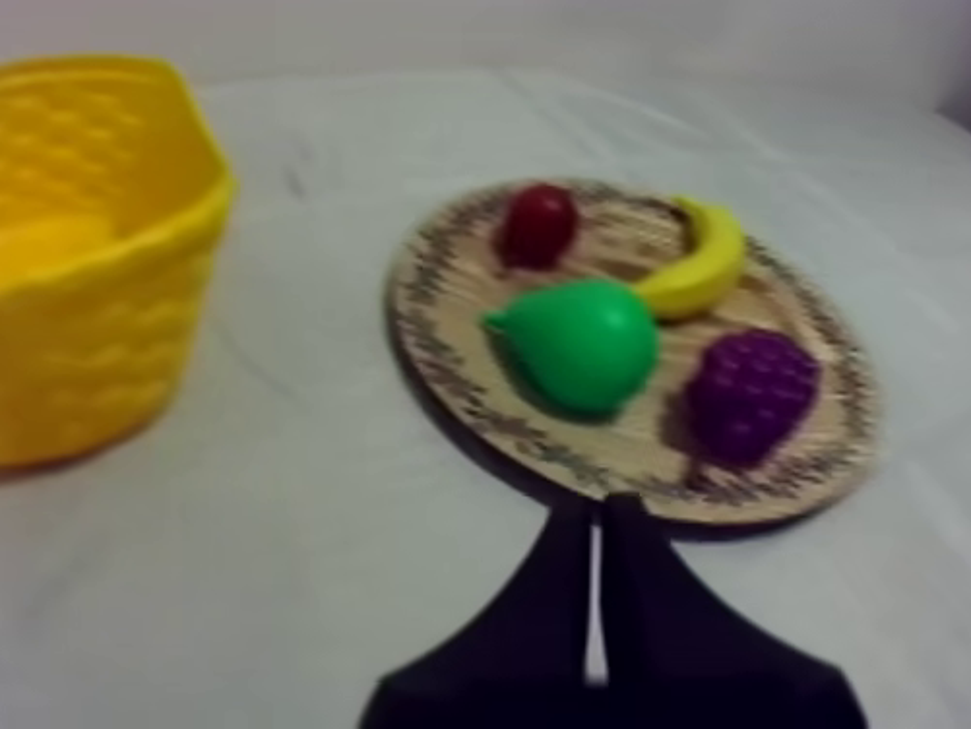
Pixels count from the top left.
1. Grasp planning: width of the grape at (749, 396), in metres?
About 0.06 m across.
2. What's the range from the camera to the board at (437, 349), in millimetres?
Looks like 397 mm.
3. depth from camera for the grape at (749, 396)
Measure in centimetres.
I'd say 38 cm.
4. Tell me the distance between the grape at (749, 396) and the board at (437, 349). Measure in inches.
Close to 7 in.
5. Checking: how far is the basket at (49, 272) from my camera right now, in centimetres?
The basket at (49, 272) sits about 21 cm away.
